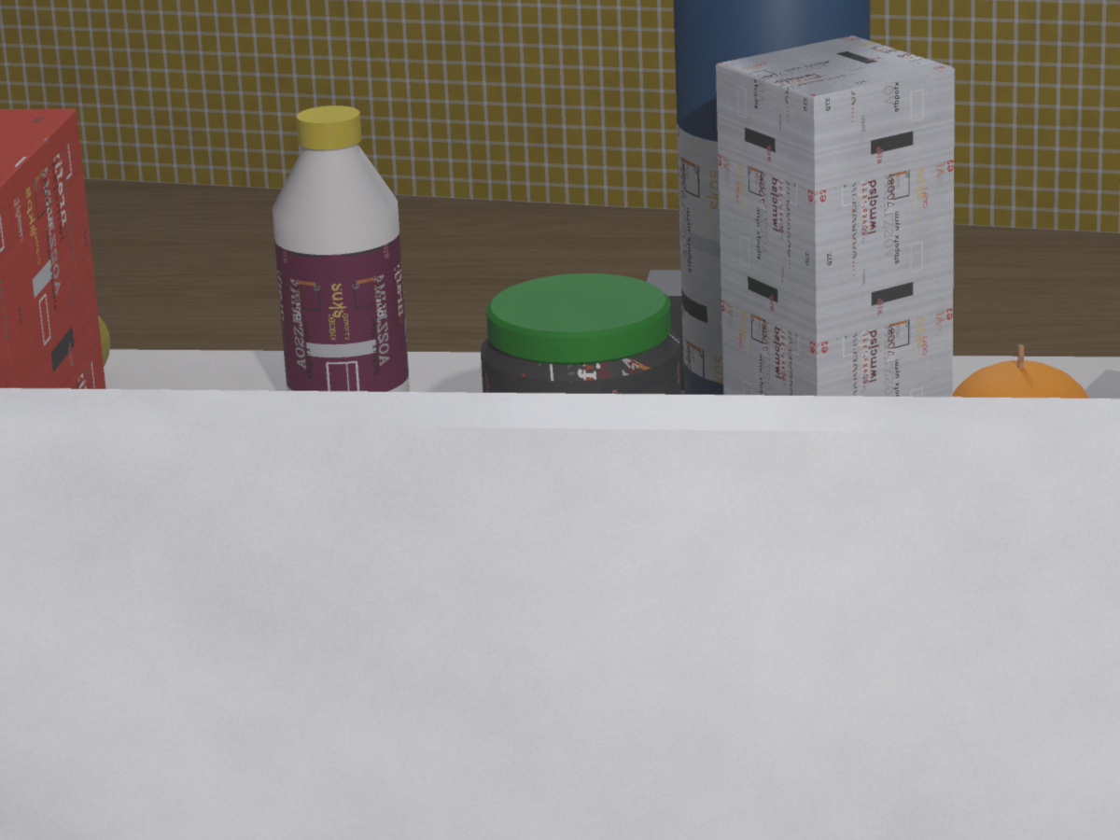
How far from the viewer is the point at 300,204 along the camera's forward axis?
140.3cm

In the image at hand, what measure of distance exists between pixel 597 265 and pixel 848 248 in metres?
3.080

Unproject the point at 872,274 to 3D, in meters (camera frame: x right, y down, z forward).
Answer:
(0.129, -0.060, 1.226)

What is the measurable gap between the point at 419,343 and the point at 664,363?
2.759 metres

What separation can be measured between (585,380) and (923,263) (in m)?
0.150

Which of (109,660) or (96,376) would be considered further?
(96,376)

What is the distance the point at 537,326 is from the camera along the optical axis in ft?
4.121

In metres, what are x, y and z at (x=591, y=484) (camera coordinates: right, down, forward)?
(0.007, 0.014, 0.621)

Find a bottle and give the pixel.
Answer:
(339, 264)

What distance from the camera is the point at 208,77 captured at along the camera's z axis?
184.01 inches

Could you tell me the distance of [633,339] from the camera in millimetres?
1254

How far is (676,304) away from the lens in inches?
56.97

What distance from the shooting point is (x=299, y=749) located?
655 mm

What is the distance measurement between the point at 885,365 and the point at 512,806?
61.9 cm

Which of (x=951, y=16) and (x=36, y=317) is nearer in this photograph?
(x=36, y=317)

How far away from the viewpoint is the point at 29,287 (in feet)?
3.758

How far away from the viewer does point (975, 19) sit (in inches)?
168.21
